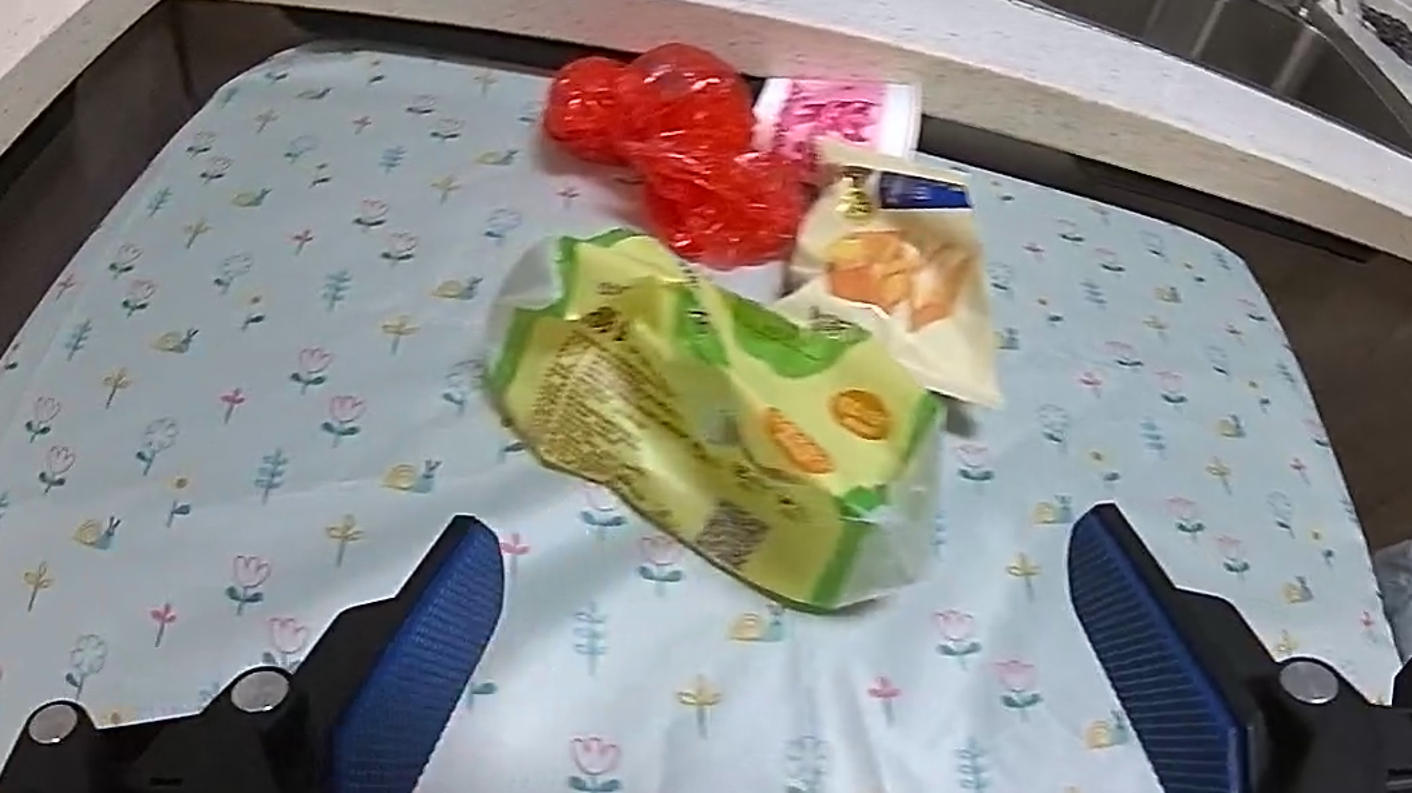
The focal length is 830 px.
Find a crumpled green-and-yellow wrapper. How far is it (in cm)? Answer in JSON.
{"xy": [724, 425], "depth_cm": 25.0}
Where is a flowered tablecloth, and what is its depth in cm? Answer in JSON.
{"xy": [242, 439], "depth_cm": 26.8}
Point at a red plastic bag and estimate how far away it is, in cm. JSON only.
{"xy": [677, 151], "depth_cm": 35.9}
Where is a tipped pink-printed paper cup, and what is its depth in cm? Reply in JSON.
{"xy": [838, 118], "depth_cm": 42.0}
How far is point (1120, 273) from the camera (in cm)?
45.3
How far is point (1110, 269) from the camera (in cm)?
45.4
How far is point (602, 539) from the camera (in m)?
0.278
